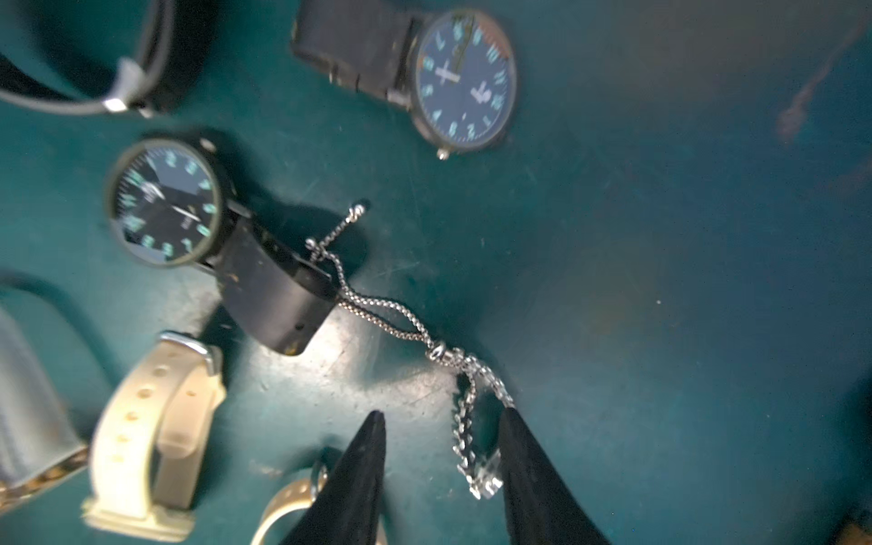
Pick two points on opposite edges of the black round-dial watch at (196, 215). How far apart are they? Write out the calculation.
Real size ~ 8.4 cm
Endpoints: (117, 161), (332, 309)
Size in the image = sqrt((332 - 117)**2 + (309 - 161)**2) = 261 px
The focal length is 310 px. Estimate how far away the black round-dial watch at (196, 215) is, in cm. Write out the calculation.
Distance = focal length * real size / size in the image = 310 * 8.4 / 261 = 10.0 cm
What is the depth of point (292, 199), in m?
0.115
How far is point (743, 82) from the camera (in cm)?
12.7
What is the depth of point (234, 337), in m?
0.120
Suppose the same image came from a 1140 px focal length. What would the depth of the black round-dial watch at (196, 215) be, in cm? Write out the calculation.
Distance = focal length * real size / size in the image = 1140 * 8.4 / 261 = 36.7 cm
